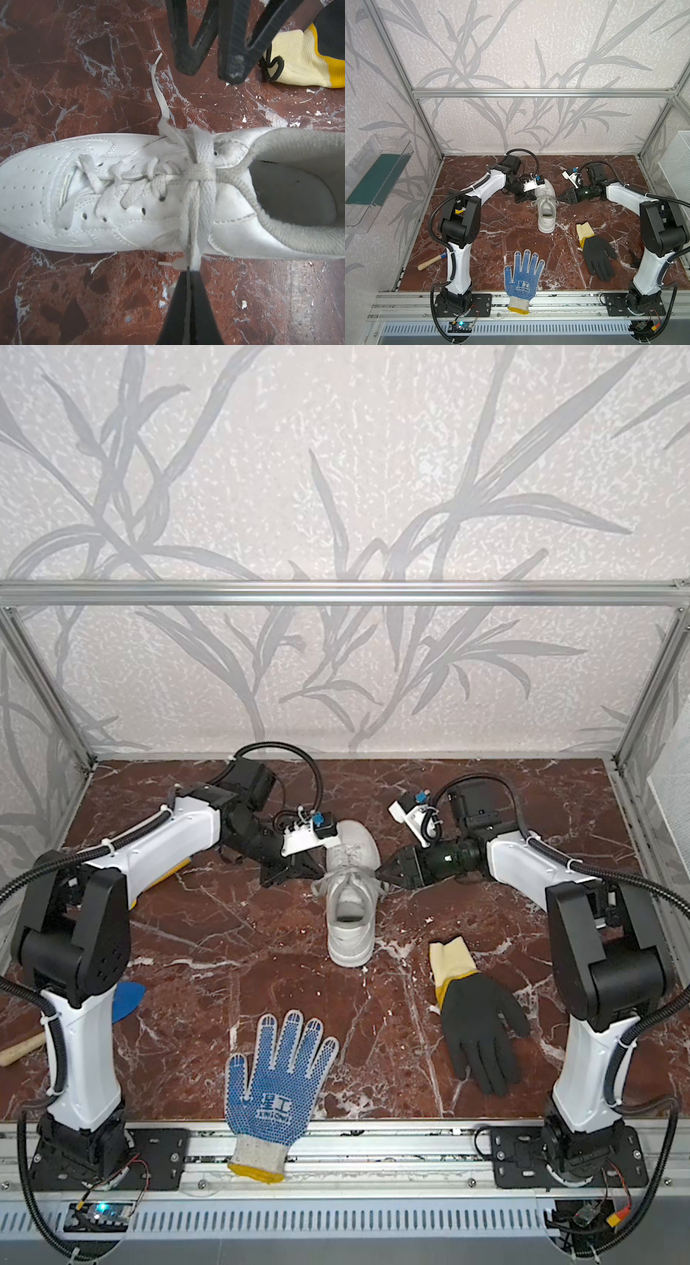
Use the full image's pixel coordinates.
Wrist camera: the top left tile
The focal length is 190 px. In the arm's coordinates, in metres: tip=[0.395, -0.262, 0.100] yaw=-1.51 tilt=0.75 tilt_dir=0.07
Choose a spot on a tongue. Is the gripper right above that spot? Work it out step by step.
Tongue: at (229, 174)
Where the gripper would land: (189, 259)
Error right in the image ≈ 0.018 m
Error up in the image ≈ 0.045 m
Image right, in the arm's axes = (cos(yaw), sin(yaw)) = (cos(-1.51), sin(-1.51)) = (0.061, -0.998)
Image up, in the arm's axes = (-sin(yaw), cos(yaw)) = (0.998, 0.061)
Move = error right × image right + error up × image up = 0.018 × (0.061, -0.998) + 0.045 × (0.998, 0.061) = (0.046, -0.015) m
New position = tip + move = (0.395, -0.262) + (0.046, -0.015) = (0.441, -0.277) m
Length of the move = √(0.046² + (-0.015)²) = 0.048 m
Lined up (within 0.02 m)? 0.048 ≥ 0.02, so no
